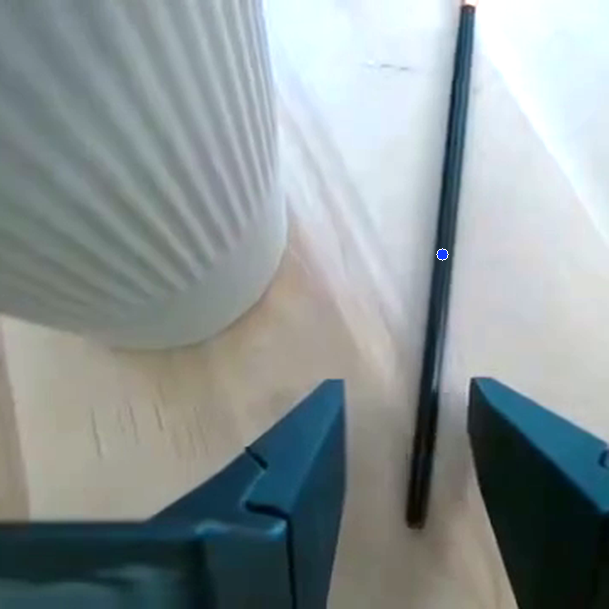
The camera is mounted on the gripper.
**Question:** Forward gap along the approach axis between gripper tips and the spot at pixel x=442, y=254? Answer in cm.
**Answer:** Roughly 0.9 cm.

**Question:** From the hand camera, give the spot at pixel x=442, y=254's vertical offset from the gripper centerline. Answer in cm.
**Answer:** Should be 2.7 cm up.

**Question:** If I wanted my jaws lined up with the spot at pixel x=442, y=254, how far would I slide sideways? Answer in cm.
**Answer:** Something like 0.5 cm right.

